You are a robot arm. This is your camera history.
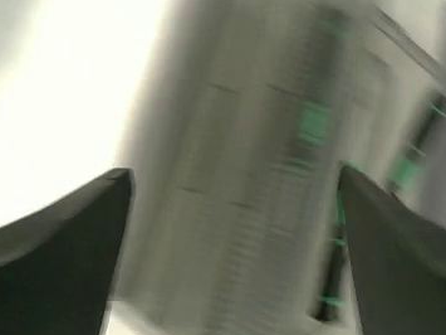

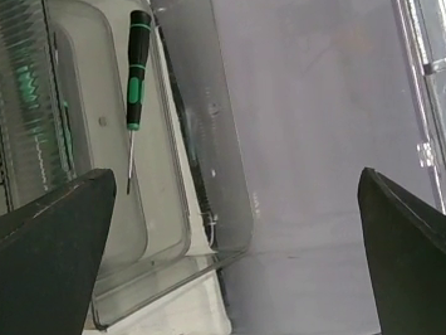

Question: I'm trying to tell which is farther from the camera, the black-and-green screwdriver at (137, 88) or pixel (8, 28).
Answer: the black-and-green screwdriver at (137, 88)

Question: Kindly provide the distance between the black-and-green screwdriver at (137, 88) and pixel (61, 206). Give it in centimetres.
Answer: 28.6 cm

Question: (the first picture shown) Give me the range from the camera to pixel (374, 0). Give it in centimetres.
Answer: 25.6 cm

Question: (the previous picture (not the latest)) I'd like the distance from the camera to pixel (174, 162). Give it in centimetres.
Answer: 34.4 cm

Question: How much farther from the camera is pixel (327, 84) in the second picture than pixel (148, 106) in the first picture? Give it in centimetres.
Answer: 8.3 cm

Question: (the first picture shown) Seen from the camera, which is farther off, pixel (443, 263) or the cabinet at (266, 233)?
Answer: the cabinet at (266, 233)

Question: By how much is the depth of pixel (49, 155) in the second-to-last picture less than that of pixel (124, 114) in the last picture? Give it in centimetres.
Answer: 9.4 cm

